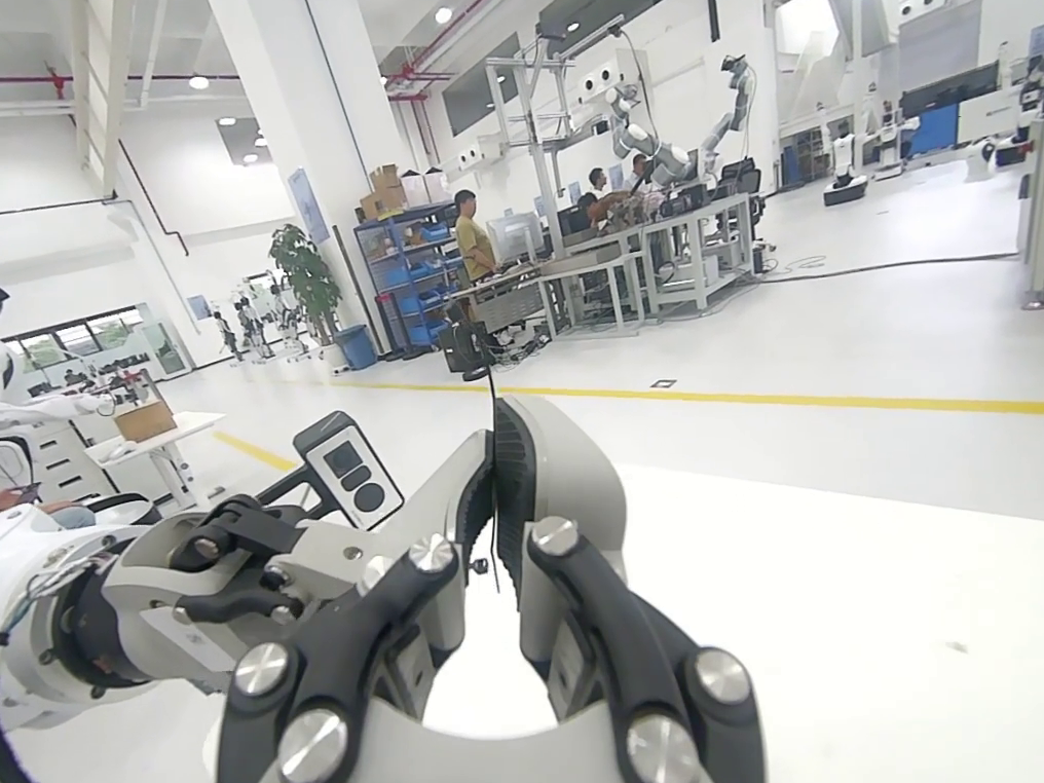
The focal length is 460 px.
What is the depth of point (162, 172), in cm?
619.0
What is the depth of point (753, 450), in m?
1.872
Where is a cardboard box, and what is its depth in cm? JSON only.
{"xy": [148, 421], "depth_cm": 253.3}
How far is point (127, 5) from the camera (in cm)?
473.8
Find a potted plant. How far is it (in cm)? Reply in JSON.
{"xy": [294, 252], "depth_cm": 538.9}
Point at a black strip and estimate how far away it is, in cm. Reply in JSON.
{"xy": [714, 22], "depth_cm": 524.6}
